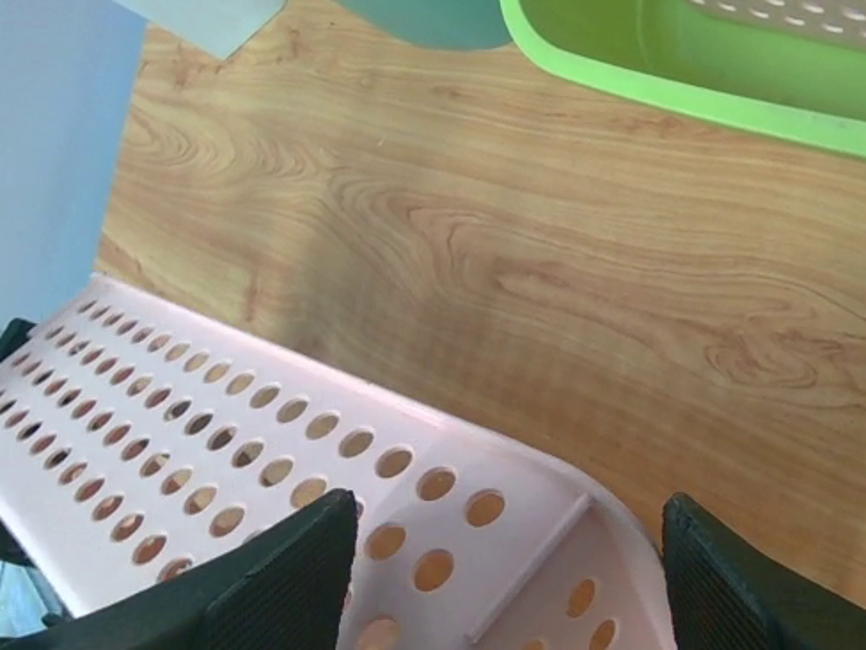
If an object sitting exactly at the photo's centre swapped places with the green tray at <620, 38>, which way would the green tray at <620, 38> move, right or left?
[A] right
[B] left
B
Is the green tray at <620, 38> closer to the left or right edge of the photo?
[A] right
[B] left
A
